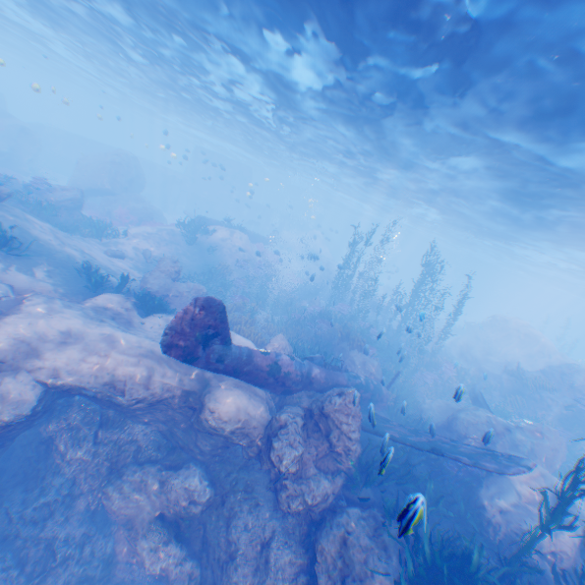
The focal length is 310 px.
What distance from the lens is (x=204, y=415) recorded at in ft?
29.4

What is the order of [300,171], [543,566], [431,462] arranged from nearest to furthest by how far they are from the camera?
[543,566]
[431,462]
[300,171]

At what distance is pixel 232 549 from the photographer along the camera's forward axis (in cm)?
851

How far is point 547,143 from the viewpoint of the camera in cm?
1228

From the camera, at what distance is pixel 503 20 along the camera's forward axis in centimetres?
776

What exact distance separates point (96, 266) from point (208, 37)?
12332 millimetres

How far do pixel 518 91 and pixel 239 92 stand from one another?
1753cm

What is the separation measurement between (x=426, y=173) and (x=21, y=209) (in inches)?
936

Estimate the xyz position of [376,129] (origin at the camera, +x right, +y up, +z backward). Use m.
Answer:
(4.80, 9.37, -18.04)

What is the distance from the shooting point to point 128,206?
27.4 meters

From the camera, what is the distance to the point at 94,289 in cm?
1285

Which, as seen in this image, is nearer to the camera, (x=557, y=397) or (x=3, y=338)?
(x=3, y=338)

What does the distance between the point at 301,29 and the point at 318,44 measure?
872mm

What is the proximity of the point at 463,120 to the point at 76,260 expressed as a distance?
17678 mm

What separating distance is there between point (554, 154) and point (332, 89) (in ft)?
33.1

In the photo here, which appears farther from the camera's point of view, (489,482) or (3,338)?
(489,482)

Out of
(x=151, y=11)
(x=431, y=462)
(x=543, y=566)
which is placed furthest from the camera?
(x=151, y=11)

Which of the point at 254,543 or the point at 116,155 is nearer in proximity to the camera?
the point at 254,543

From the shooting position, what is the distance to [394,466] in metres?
9.48

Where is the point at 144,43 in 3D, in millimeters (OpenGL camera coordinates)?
(-9381, 15689, -19836)

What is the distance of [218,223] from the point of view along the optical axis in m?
29.3

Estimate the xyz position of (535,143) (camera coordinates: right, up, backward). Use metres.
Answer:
(9.79, 6.02, -12.62)

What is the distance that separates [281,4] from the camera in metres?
10.6
